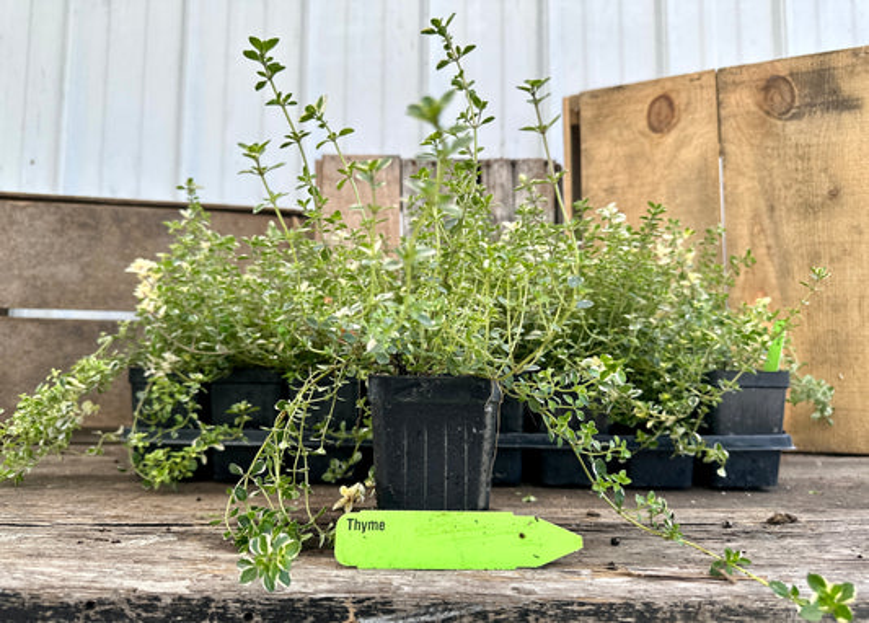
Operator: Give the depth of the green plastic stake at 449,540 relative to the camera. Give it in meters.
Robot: 0.426 meters
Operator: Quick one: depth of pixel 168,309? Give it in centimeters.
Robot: 63.0 centimeters
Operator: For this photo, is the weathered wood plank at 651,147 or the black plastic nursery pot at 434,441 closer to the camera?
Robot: The black plastic nursery pot
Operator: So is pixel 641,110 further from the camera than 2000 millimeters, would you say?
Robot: Nope
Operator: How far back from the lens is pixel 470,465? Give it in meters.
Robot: 0.473 meters
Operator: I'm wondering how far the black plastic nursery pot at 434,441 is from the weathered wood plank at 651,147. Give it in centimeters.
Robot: 63.9 centimeters
